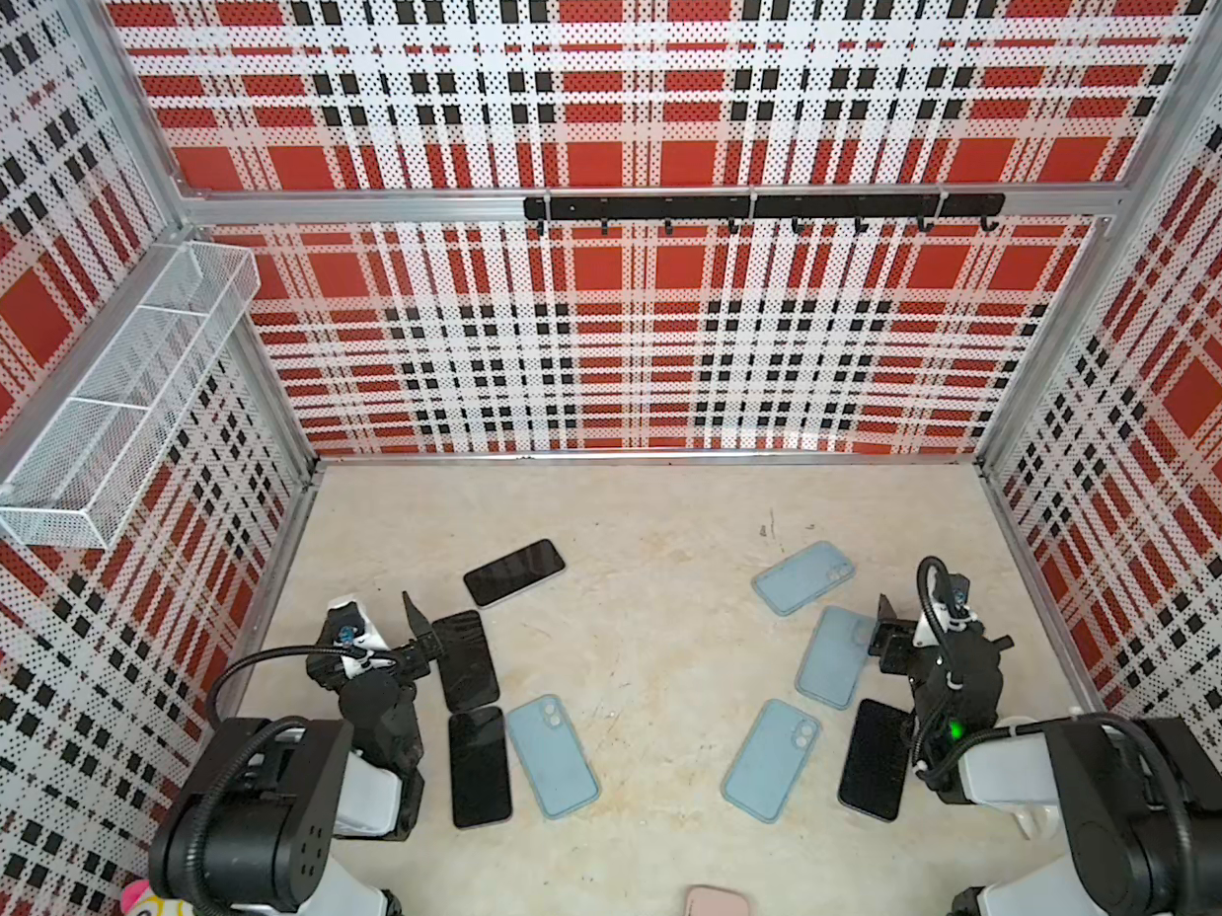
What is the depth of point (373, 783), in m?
0.650
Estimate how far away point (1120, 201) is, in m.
0.904
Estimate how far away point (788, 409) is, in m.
1.230
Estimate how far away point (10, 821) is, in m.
0.671
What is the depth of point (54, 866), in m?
0.721
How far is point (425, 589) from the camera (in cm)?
107.5
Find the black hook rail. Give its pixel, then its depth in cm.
(588, 206), 89.5 cm
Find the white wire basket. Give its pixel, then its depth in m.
(63, 489), 0.687 m
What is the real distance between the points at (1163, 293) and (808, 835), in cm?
78.4
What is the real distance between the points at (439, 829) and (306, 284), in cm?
75.2
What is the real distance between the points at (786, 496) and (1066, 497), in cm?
40.7
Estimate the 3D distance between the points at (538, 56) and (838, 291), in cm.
50.9
